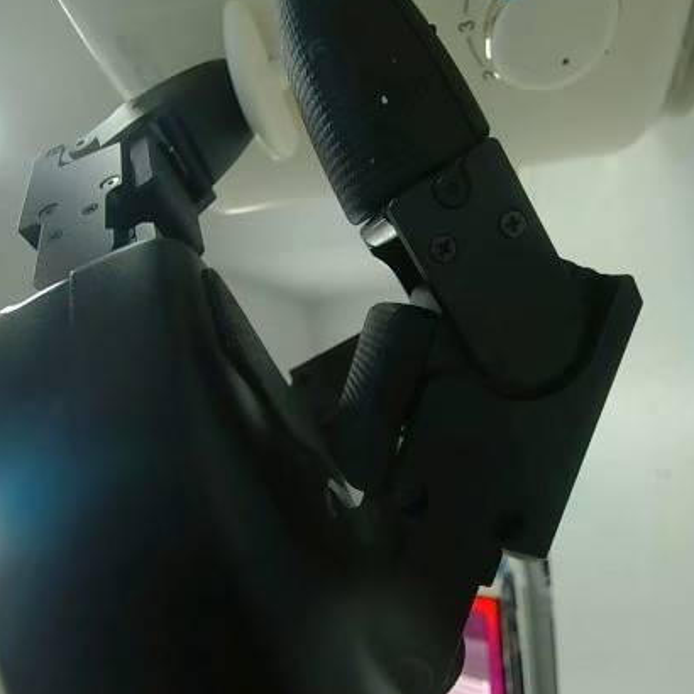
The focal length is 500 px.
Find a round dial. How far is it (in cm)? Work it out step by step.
Position in the image: (559, 29)
Edges: (484, 36), (613, 36)
Span in pixels = 613 − 484 = 129 px
Real span ≈ 2.9 cm
Depth = focal length × real span / span in pixels = 500 × 2.9 / 129 = 11.2 cm
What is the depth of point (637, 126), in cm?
15.0
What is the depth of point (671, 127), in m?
0.167
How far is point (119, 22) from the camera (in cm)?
13.2
